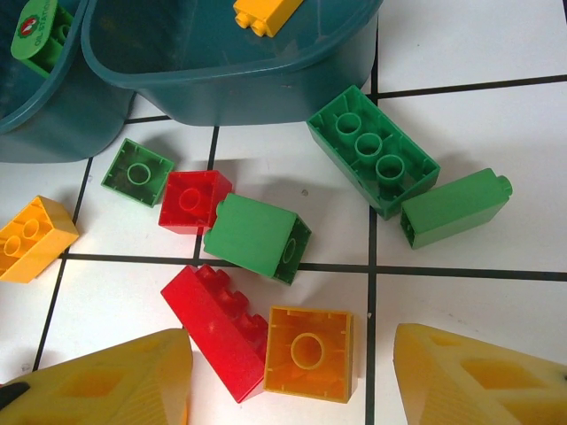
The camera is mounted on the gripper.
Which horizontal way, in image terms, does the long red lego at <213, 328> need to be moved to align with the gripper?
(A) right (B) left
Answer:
A
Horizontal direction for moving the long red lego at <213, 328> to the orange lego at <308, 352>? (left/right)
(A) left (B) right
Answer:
B
